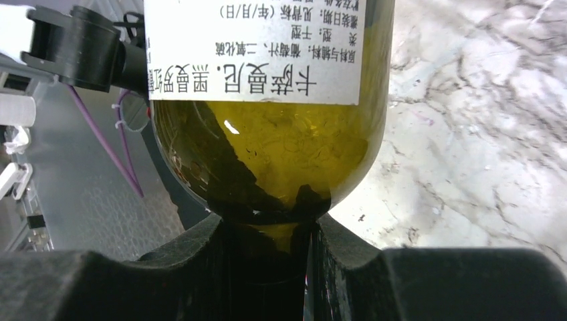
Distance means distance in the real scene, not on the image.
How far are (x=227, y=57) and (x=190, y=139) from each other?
0.078 ft

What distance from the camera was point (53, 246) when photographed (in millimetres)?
602

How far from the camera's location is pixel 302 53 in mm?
70

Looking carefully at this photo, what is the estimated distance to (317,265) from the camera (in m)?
0.092

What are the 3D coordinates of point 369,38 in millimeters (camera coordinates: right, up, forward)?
(22, 33, 77)

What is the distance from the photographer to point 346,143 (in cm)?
7.9

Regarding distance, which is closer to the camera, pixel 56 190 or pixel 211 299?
pixel 211 299

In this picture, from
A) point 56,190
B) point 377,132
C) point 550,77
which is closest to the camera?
point 377,132

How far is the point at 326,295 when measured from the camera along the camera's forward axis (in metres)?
0.074

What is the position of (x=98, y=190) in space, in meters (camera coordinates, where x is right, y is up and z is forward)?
(-0.336, -0.050, 0.519)

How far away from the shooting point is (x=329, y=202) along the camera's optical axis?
0.289 feet

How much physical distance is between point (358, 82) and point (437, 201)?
0.210 m

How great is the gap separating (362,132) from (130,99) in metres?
0.490

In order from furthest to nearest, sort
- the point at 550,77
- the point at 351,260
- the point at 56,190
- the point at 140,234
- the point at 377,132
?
1. the point at 56,190
2. the point at 140,234
3. the point at 550,77
4. the point at 377,132
5. the point at 351,260

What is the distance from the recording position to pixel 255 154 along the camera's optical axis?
2.93 inches

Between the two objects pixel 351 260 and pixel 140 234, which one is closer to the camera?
pixel 351 260

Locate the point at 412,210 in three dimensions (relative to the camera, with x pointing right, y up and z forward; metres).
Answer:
(0.113, -0.043, 0.257)

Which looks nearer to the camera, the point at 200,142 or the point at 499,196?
the point at 200,142

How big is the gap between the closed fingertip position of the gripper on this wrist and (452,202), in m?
0.173

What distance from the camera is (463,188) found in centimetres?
23.7

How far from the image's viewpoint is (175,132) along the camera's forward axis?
0.259 ft

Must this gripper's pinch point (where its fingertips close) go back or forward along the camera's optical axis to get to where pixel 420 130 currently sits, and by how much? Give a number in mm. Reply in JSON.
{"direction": "forward", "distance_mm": 106}

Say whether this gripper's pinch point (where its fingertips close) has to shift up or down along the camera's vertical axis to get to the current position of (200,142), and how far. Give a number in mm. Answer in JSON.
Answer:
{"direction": "up", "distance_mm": 24}

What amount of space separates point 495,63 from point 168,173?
39.9 centimetres

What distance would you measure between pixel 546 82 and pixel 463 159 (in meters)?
0.077

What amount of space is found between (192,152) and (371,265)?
0.182ft

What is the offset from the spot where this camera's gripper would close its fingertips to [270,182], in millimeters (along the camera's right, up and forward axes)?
(1, 14, -72)
